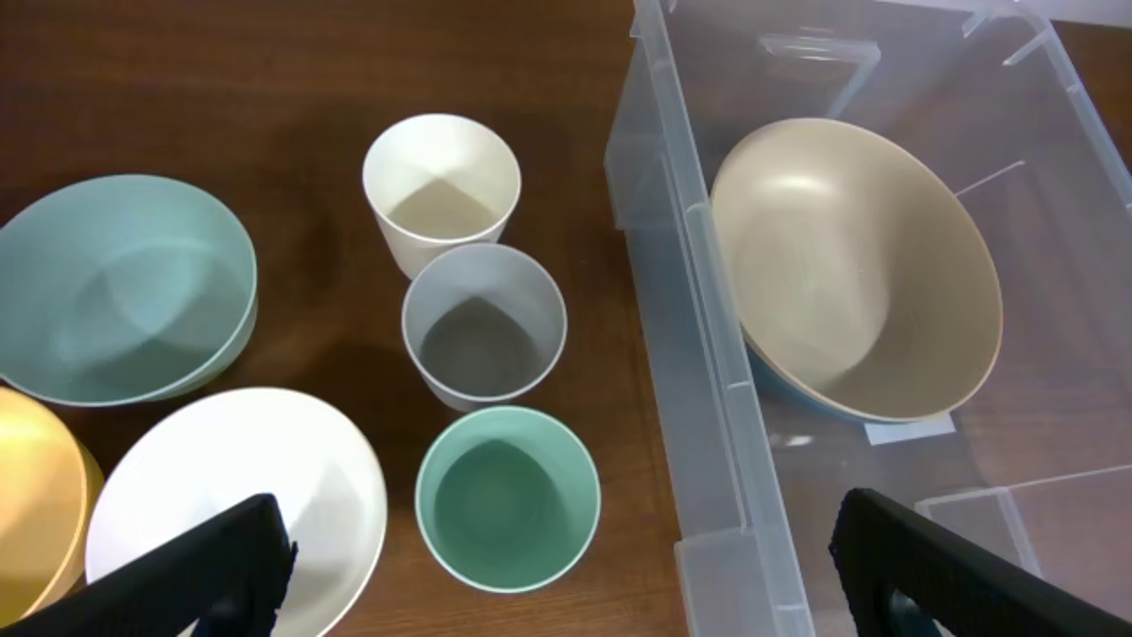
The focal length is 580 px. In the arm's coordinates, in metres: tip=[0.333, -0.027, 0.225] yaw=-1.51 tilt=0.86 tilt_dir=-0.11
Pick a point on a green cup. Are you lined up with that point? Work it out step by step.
Green cup: pixel (508, 496)
Going straight down, the gripper lands at: (480, 544)
Error right in the image ~ 0.014 m
Error up in the image ~ 0.025 m
Image right, in the arm's axes = (cos(yaw), sin(yaw)) = (cos(-1.51), sin(-1.51)) = (0.061, -0.998)
Image up, in the arm's axes = (-sin(yaw), cos(yaw)) = (0.998, 0.061)
Move = error right * image right + error up * image up = 0.014 * (0.061, -0.998) + 0.025 * (0.998, 0.061) = (0.026, -0.012) m
New position = tip + move = (0.333, -0.027) + (0.026, -0.012) = (0.359, -0.039) m
Distance to move = sqrt(0.026**2 + (-0.012)**2) = 0.029 m
Lined up (within 0.02 m)? 0.029 >= 0.02, so no
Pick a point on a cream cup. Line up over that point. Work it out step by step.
Cream cup: pixel (443, 186)
Going straight down, the gripper lands at: (480, 544)
Error right in the image ~ -0.038 m
Error up in the image ~ 0.201 m
Image right, in the arm's axes = (cos(yaw), sin(yaw)) = (cos(-1.51), sin(-1.51)) = (0.061, -0.998)
Image up, in the arm's axes = (-sin(yaw), cos(yaw)) = (0.998, 0.061)
Move = error right * image right + error up * image up = -0.038 * (0.061, -0.998) + 0.201 * (0.998, 0.061) = (0.198, 0.050) m
New position = tip + move = (0.333, -0.027) + (0.198, 0.050) = (0.531, 0.023) m
Distance to move = sqrt(0.198**2 + 0.050**2) = 0.204 m
Already lined up (within 0.02 m)? 0.204 >= 0.02, so no
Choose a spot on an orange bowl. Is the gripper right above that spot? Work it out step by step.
Orange bowl: pixel (36, 505)
Going straight down, the gripper lands at: (480, 544)
Error right in the image ~ -0.210 m
Error up in the image ~ 0.015 m
Image right, in the arm's axes = (cos(yaw), sin(yaw)) = (cos(-1.51), sin(-1.51)) = (0.061, -0.998)
Image up, in the arm's axes = (-sin(yaw), cos(yaw)) = (0.998, 0.061)
Move = error right * image right + error up * image up = -0.210 * (0.061, -0.998) + 0.015 * (0.998, 0.061) = (0.002, 0.210) m
New position = tip + move = (0.333, -0.027) + (0.002, 0.210) = (0.335, 0.183) m
Distance to move = sqrt(0.002**2 + 0.210**2) = 0.210 m
Lined up (within 0.02 m)? 0.210 >= 0.02, so no
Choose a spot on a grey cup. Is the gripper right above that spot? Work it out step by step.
Grey cup: pixel (485, 328)
Going straight down, the gripper lands at: (480, 544)
Error right in the image ~ -0.006 m
Error up in the image ~ 0.122 m
Image right, in the arm's axes = (cos(yaw), sin(yaw)) = (cos(-1.51), sin(-1.51)) = (0.061, -0.998)
Image up, in the arm's axes = (-sin(yaw), cos(yaw)) = (0.998, 0.061)
Move = error right * image right + error up * image up = -0.006 * (0.061, -0.998) + 0.122 * (0.998, 0.061) = (0.121, 0.013) m
New position = tip + move = (0.333, -0.027) + (0.121, 0.013) = (0.454, -0.014) m
Distance to move = sqrt(0.121**2 + 0.013**2) = 0.122 m
Lined up (within 0.02 m)? 0.122 >= 0.02, so no
